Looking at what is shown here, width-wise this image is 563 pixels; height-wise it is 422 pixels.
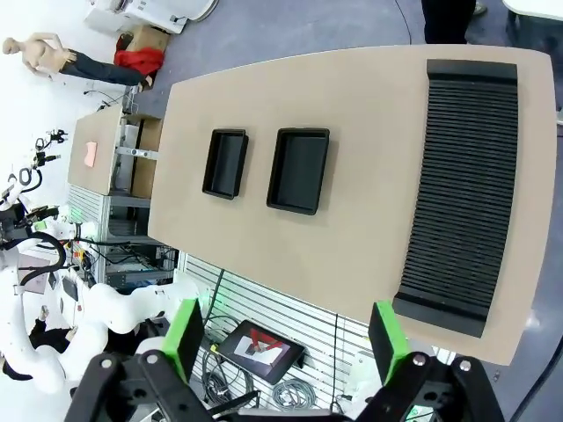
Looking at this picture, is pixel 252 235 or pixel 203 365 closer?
pixel 252 235

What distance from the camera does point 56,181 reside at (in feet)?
9.15

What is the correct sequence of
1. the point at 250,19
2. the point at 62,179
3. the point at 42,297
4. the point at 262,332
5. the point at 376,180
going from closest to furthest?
the point at 376,180, the point at 262,332, the point at 250,19, the point at 42,297, the point at 62,179

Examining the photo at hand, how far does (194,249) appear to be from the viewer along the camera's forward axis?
95.0 cm

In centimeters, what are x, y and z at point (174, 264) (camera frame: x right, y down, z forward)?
(-89.0, 36.4, 244.8)

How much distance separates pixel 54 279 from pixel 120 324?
225.0cm

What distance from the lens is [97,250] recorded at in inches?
72.09

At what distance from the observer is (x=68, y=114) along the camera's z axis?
275.1cm

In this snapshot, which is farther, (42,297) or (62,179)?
(62,179)

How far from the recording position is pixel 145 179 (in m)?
2.17

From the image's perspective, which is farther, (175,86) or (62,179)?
(62,179)

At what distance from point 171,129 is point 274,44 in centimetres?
120.0

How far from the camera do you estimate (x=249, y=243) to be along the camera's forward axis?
0.81 meters

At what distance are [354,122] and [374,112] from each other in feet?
0.16

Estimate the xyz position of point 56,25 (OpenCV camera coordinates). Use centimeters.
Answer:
(-246.7, -210.2, 230.6)

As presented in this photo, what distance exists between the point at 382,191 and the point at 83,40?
372.0 centimetres

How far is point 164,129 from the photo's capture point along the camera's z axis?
1.09 m

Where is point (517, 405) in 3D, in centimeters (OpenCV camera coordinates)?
(110.0, 88.1, 100.9)

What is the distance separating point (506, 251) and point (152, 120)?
7.742 feet

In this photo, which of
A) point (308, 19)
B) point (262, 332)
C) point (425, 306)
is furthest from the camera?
point (308, 19)

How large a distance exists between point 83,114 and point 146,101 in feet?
2.62

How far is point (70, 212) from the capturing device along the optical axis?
90.78 inches

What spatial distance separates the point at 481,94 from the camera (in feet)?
1.53
